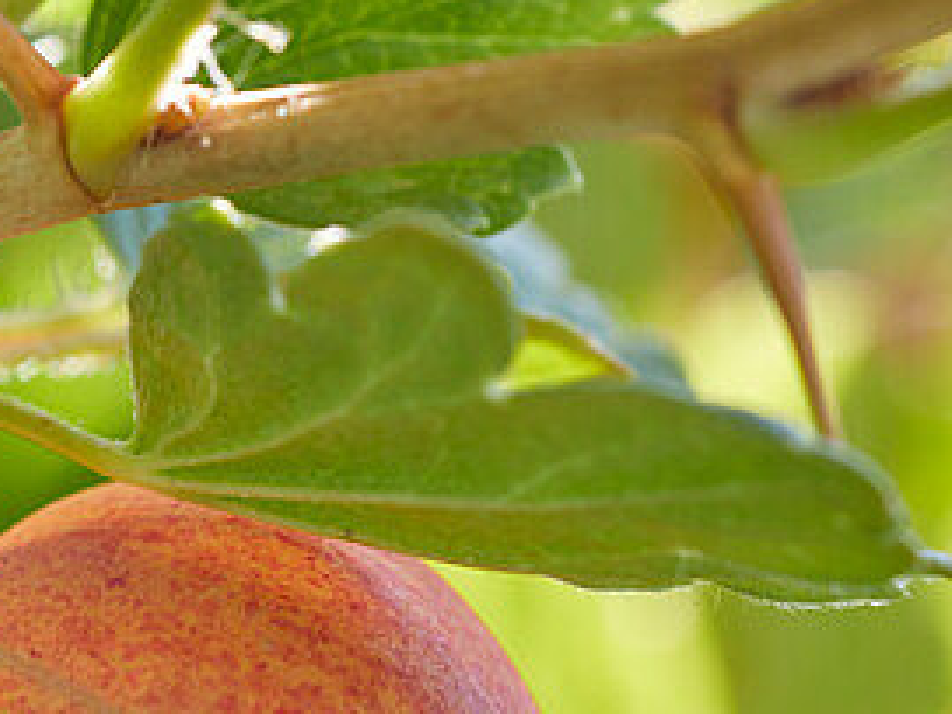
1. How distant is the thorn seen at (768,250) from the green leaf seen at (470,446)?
0.9 cm.
